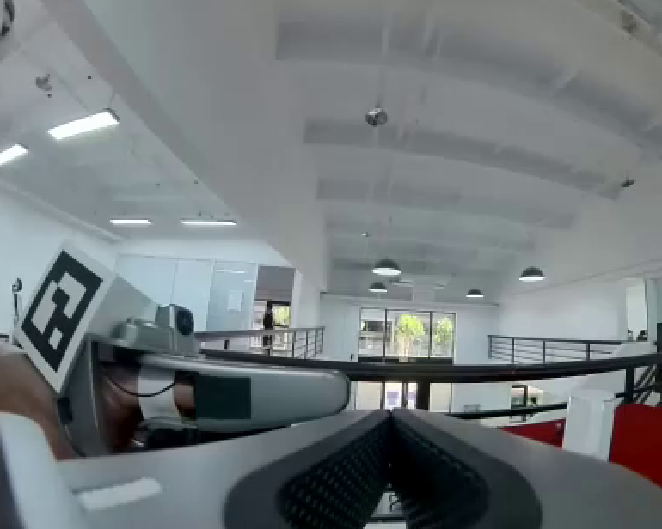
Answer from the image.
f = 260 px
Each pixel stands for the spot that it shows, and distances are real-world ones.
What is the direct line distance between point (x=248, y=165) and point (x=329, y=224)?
4.01 m
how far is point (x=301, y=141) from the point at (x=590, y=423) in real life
4.03 m
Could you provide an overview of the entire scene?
The view is from an upper level of a spacious white interior, with dark railings and large windows through which greenery is visible. Dome-shaped lamps hang from the ceiling, and rectangular light panels are lit on the left. In the foreground are dark textured gripper jaws, a grey device with a black-and-white marker, and part of a person's arm.
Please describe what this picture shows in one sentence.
The picture shows a bright, white-walled indoor space with a high ceiling and dark metal railings, viewed past gripper jaws and a device bearing a black-and-white square marker.
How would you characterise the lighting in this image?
The scene is brightly lit by ceiling lights and daylight from the windows.
